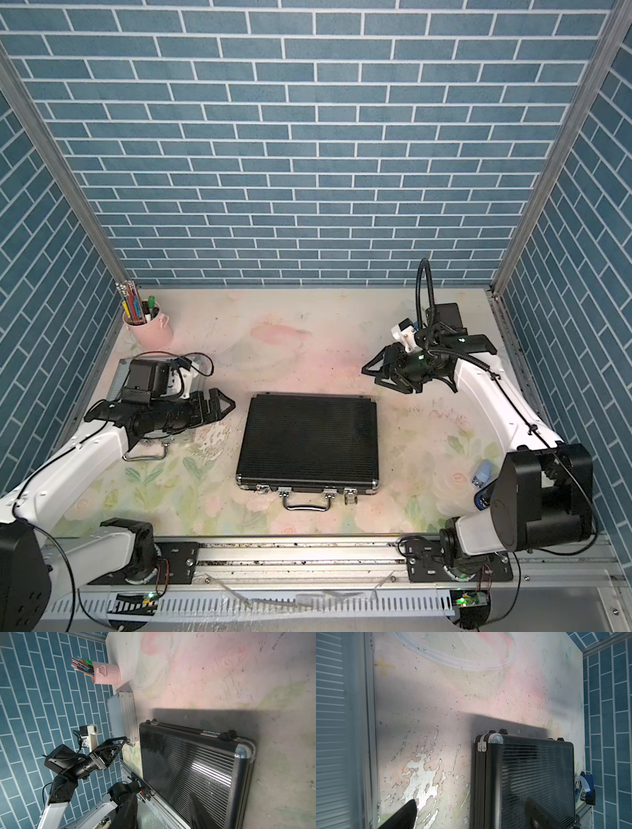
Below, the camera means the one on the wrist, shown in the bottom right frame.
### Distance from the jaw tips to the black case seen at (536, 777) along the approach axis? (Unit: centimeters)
9.0

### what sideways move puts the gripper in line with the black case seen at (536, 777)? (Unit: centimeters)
12.4 to the right

